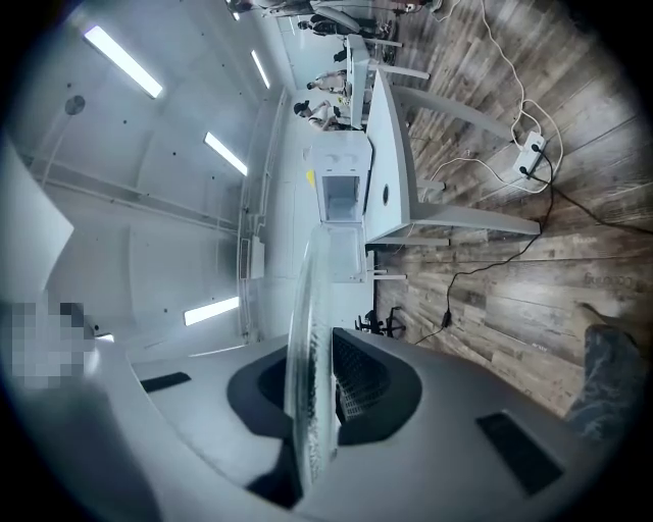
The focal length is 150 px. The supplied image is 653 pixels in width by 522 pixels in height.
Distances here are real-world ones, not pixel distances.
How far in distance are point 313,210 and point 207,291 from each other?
2897 millimetres

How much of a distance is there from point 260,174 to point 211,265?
2439 millimetres

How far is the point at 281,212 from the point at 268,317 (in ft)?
9.013

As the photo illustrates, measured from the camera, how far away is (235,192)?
127.52 inches

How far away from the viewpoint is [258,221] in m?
3.453

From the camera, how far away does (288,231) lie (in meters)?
3.706

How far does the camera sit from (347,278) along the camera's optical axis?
70.7cm

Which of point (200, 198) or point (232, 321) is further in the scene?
point (232, 321)

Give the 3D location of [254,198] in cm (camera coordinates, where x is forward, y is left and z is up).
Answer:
(337.8, 180.0, 143.6)

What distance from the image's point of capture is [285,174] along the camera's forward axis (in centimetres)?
366.3

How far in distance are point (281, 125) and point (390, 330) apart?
5576 mm

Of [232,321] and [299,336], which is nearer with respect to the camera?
[299,336]

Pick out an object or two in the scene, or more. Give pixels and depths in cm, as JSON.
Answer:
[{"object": "plate", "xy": [306, 346], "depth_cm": 7.7}]

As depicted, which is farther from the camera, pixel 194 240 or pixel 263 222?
pixel 263 222

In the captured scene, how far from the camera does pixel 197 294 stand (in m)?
2.186

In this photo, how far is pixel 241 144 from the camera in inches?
111.78

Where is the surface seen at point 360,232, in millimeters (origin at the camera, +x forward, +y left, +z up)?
(838, -177, 136)

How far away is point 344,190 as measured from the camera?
975mm
